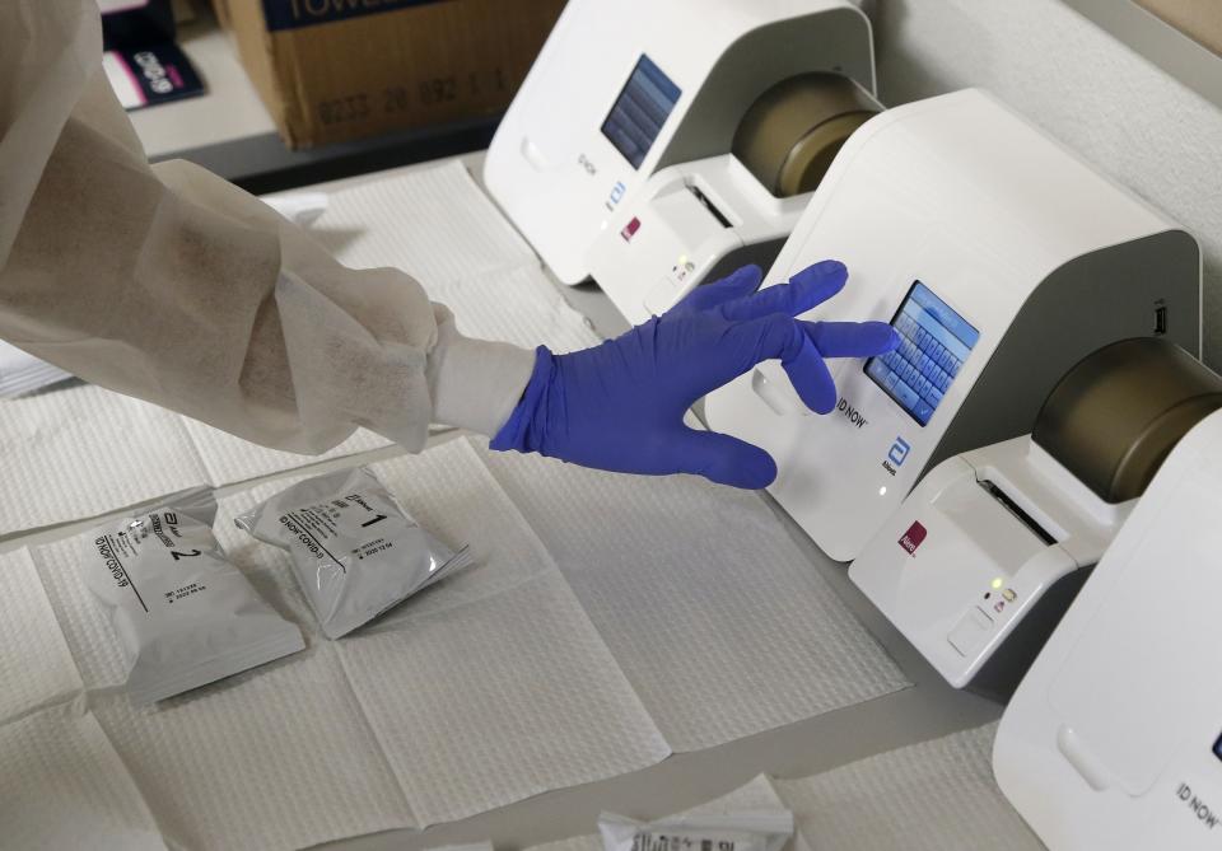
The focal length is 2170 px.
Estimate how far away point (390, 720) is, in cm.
99.9
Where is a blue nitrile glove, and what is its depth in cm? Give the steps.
Position in the image: (686, 368)
Endpoints: (495, 448), (881, 322)
Apparent span = sqrt((881 - 495)**2 + (448 - 322)**2) = 406 px
Actual span ~ 19.4 cm
Depth = focal length * actual span / apparent span = 2170 * 19.4 / 406 = 103.7 cm
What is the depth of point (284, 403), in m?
1.010
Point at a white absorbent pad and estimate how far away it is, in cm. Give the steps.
Position in the image: (699, 599)
Endpoints: (485, 450), (856, 702)
Apparent span = sqrt((856 - 485)**2 + (702 - 450)**2) = 448 px
Actual span ~ 21.9 cm
Depth = focal length * actual span / apparent span = 2170 * 21.9 / 448 = 106.1 cm
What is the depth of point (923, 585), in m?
0.992
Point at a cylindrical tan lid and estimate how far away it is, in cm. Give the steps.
Position in the image: (800, 130)
Endpoints: (749, 171), (856, 85)
Apparent span = sqrt((856 - 749)**2 + (171 - 85)**2) = 137 px
Actual span ~ 7.4 cm
Depth = focal length * actual span / apparent span = 2170 * 7.4 / 137 = 117.2 cm
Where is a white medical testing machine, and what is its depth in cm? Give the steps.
Position in the image: (954, 303)
Endpoints: (770, 490), (1091, 169)
Apparent span = sqrt((1091 - 770)**2 + (490 - 169)**2) = 454 px
Actual span ~ 21.6 cm
Depth = focal length * actual span / apparent span = 2170 * 21.6 / 454 = 103.2 cm
